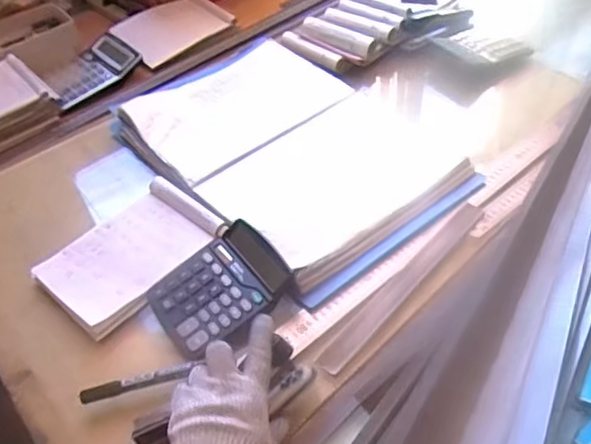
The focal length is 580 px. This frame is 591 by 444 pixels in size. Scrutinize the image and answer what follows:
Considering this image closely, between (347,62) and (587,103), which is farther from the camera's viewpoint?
(347,62)

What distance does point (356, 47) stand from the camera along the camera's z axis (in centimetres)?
99.7

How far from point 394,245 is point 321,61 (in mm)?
444

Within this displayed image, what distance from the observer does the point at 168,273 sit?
2.302 ft

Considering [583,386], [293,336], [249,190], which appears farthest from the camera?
[249,190]

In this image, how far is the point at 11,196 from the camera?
0.891 meters

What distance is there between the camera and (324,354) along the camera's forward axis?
0.609 meters

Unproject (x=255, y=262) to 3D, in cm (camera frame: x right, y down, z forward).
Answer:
(-4.6, 4.6, 67.1)

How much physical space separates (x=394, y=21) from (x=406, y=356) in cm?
67.5

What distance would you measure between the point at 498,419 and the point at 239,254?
331mm

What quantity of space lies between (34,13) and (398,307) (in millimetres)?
998

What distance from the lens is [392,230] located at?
71.3 centimetres

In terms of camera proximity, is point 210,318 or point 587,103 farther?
point 587,103

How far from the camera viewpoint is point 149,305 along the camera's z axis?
681 mm

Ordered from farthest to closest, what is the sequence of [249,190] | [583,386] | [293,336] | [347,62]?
[347,62]
[249,190]
[293,336]
[583,386]

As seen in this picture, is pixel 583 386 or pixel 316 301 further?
pixel 316 301

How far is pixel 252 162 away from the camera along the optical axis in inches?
32.79

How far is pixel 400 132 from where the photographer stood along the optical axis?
0.873m

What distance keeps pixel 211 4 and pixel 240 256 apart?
29.99 inches

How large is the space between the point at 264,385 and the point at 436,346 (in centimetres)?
18.5

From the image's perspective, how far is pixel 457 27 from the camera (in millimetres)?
1070

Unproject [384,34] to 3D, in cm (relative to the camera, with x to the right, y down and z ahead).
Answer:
(15.7, -33.1, 101.8)

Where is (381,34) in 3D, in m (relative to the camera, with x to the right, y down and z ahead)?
(0.151, -0.330, 1.019)
